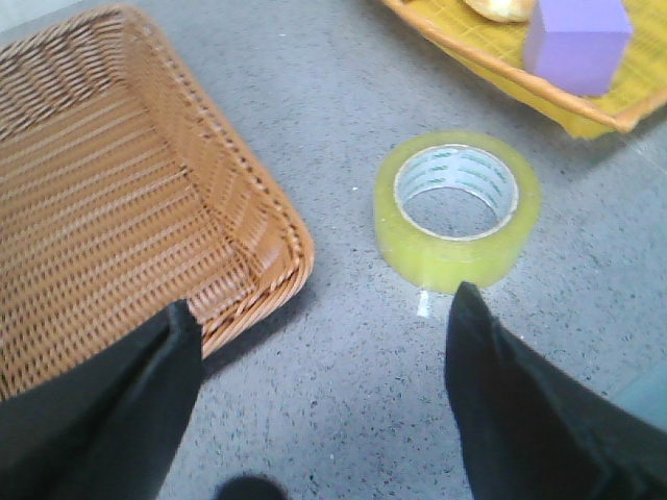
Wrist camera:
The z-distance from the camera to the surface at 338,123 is 45.5 centimetres.
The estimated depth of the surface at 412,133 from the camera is 44.1 centimetres.
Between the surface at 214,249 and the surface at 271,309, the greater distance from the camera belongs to the surface at 214,249.
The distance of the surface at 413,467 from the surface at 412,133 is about 26.2 centimetres.
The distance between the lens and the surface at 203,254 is 37.2 centimetres.
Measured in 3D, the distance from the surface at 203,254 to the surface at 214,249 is 0.8 centimetres.
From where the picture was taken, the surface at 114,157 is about 43.3 centimetres away.
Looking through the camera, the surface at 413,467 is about 29.9 centimetres away.
